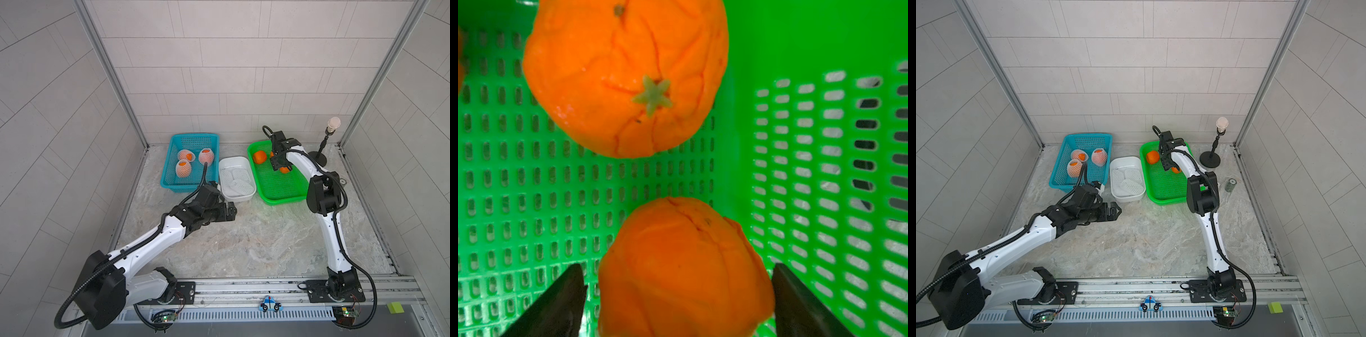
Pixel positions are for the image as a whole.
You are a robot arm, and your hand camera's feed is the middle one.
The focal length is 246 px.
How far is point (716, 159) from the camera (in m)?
0.145
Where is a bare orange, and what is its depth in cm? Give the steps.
Pixel: (687, 236)
Edge pixels: (599, 268), (765, 268)
Apparent span = 765 - 599 = 166 px
Actual span: about 6.1 cm
Depth = focal length * actual span / apparent span = 246 * 6.1 / 166 = 9.0 cm
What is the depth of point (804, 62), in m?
0.107
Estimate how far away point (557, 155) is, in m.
0.120
